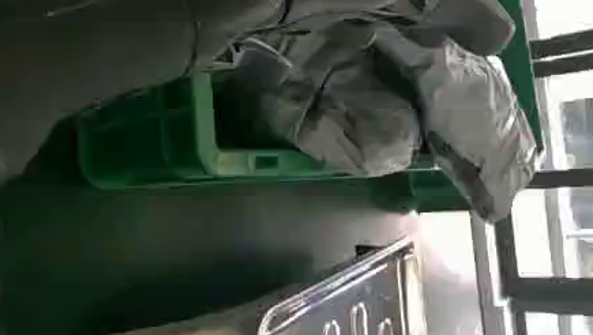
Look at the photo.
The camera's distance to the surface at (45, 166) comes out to 0.375 m.
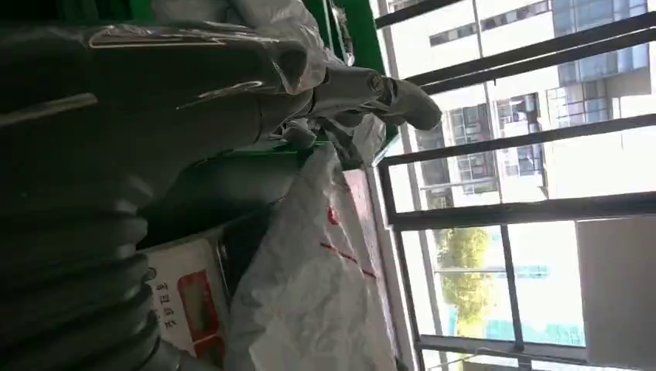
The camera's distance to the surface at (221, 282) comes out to 0.364 m.
